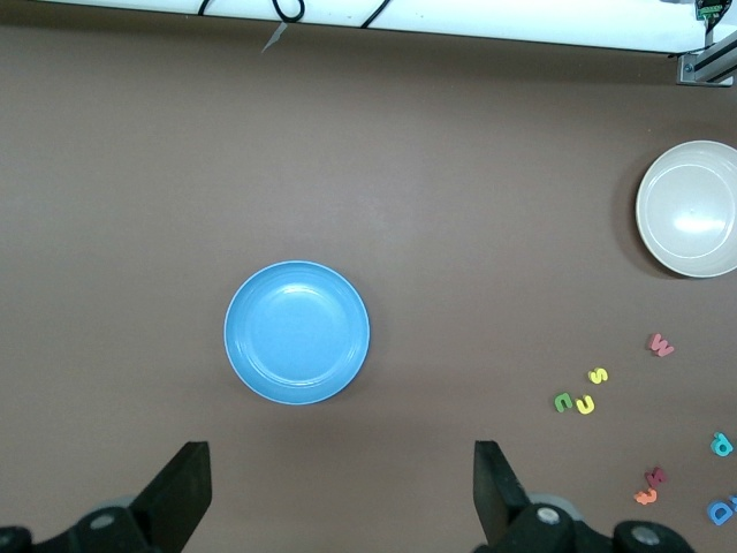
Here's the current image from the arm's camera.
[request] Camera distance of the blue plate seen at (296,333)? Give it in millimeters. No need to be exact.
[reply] 628 mm
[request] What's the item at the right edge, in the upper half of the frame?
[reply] It's a white plate.
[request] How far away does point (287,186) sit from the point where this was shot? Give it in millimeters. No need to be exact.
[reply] 631 mm
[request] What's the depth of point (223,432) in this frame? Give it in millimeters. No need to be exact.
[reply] 629 mm
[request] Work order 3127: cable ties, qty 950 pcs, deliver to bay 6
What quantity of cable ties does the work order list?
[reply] It lists 950 pcs.
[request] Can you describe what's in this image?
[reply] A wrist-camera view looks down on a brownish-grey surface with two plates and some small colorful letters, with two black gripper fingers at the bottom edge.
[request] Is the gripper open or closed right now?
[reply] The gripper is open.
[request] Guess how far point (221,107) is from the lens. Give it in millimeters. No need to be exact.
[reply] 625 mm
